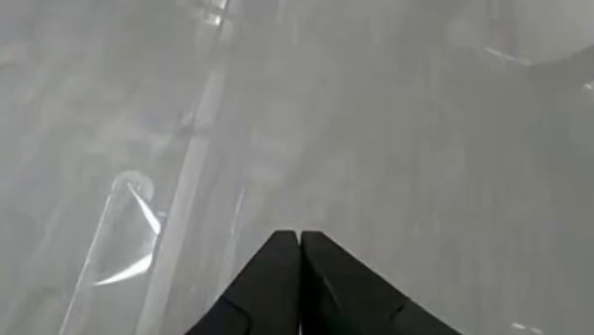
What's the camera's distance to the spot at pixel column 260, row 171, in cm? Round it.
Roughly 15 cm from the viewpoint.
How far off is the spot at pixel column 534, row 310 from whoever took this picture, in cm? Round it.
About 17 cm from the camera.
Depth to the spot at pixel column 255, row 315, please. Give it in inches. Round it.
Its depth is about 3 in.
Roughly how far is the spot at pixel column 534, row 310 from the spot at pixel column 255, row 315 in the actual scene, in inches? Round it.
They're about 5 in apart.
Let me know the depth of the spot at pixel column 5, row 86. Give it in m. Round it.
Somewhere near 0.14 m.
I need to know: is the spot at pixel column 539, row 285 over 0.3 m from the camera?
no
